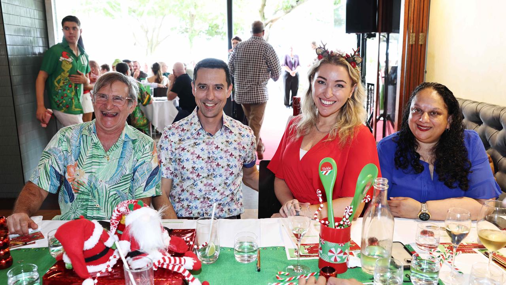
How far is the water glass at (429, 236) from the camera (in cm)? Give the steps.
Opposite edges: (427, 222), (427, 251)
Actual size: about 10.7 cm
Size in the image = 251 - 222 = 29 px
Focal length: about 380 px
Depth = focal length * actual size / size in the image = 380 * 10.7 / 29 = 140.2 cm
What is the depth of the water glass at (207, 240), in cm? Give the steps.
Opposite edges: (207, 217), (208, 264)
Actual size: about 16.1 cm
Size in the image = sqrt((208 - 207)^2 + (264 - 217)^2) = 47 px
Depth = focal length * actual size / size in the image = 380 * 16.1 / 47 = 130.2 cm
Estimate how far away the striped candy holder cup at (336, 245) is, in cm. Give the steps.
Opposite edges: (342, 228), (337, 274)
Actual size: about 14.8 cm
Size in the image = sqrt((342 - 337)^2 + (274 - 228)^2) = 46 px
Depth = focal length * actual size / size in the image = 380 * 14.8 / 46 = 122.3 cm
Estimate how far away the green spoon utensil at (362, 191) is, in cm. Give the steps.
Opposite edges: (376, 165), (349, 218)
Actual size: about 19.0 cm
Size in the image = sqrt((376 - 349)^2 + (218 - 165)^2) = 59 px
Depth = focal length * actual size / size in the image = 380 * 19.0 / 59 = 122.4 cm
